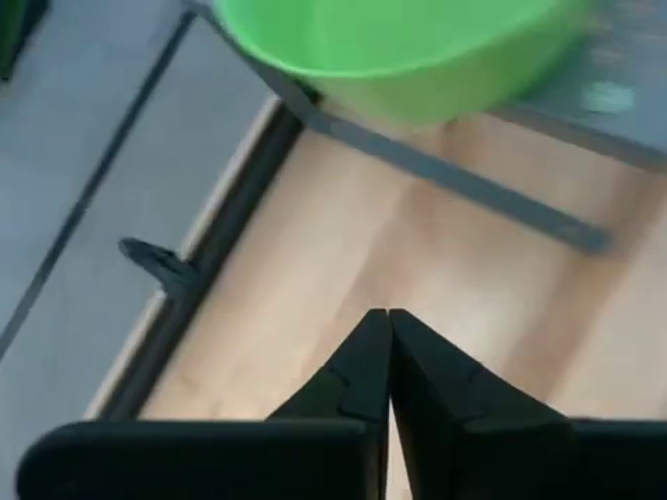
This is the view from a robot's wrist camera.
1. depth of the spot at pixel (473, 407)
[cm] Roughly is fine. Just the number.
6
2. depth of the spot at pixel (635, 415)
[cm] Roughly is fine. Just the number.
21
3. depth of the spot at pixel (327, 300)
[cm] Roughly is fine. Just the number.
30
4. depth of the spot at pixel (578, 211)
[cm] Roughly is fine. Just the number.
24
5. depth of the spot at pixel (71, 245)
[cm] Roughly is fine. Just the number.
164
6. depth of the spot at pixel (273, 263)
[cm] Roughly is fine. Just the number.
32
